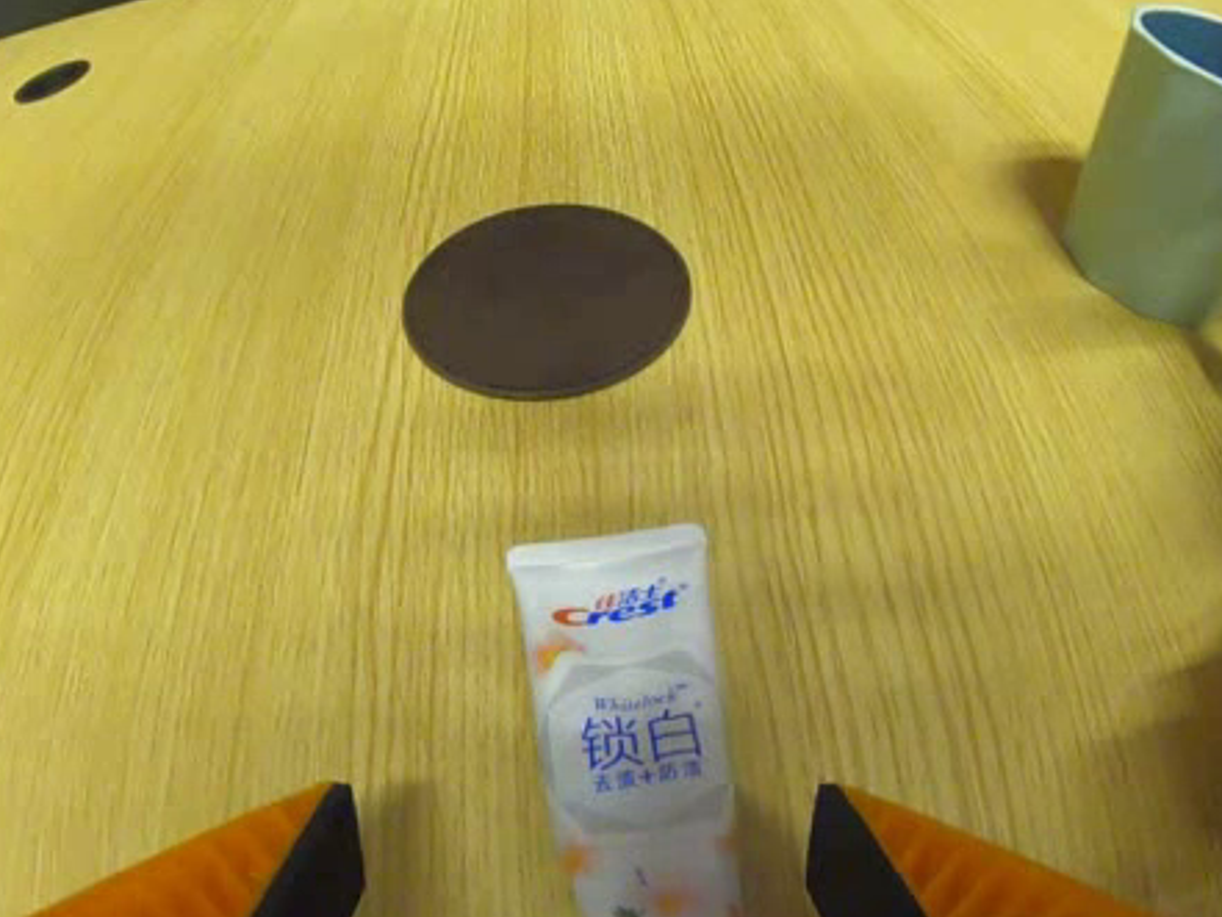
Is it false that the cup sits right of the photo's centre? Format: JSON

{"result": "no"}

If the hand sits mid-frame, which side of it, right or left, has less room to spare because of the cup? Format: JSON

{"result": "right"}

